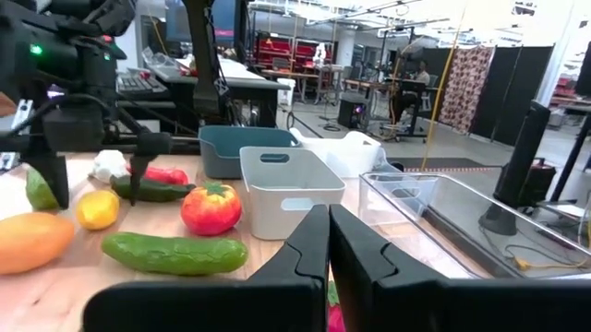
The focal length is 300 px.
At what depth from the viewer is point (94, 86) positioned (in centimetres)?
35.3

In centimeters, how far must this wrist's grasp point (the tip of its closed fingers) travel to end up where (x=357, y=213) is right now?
41.1

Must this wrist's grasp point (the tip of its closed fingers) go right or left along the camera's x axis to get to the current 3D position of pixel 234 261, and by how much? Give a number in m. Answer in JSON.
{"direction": "left", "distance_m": 0.079}

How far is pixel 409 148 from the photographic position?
4121mm

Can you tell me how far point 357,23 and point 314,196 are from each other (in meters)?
5.016

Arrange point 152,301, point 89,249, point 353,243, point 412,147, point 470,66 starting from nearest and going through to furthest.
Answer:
point 152,301, point 353,243, point 89,249, point 412,147, point 470,66

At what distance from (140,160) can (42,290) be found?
17.0cm

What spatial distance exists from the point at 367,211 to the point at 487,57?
5151 mm

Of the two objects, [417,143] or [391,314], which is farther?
[417,143]

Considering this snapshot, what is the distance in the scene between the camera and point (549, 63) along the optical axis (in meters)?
3.618

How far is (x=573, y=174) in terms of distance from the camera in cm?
293.5

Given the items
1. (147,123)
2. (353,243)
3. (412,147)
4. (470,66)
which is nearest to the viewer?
(353,243)

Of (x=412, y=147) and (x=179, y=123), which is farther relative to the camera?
(x=412, y=147)

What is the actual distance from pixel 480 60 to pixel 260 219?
534.5 cm

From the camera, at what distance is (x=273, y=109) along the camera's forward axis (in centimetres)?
135.3

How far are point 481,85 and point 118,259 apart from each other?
5435 millimetres

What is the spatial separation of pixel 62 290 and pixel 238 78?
3.824 ft

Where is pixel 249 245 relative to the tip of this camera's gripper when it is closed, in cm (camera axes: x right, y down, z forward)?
(-7.4, 8.4, 28.3)

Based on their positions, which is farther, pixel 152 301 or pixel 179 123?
pixel 179 123

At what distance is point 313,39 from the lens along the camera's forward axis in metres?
4.811

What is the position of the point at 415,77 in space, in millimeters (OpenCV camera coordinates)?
(1683, -1297, 4339)

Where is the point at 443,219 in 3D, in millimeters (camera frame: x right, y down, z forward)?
(239, 88, 494)

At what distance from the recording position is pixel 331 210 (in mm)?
100

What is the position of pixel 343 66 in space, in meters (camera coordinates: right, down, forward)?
(0.730, -1.636, 4.934)

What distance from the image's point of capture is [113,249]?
319 millimetres

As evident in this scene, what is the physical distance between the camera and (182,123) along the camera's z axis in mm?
1103

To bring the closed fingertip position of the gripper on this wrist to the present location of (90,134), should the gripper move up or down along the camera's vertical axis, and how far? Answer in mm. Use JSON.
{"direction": "up", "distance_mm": 53}
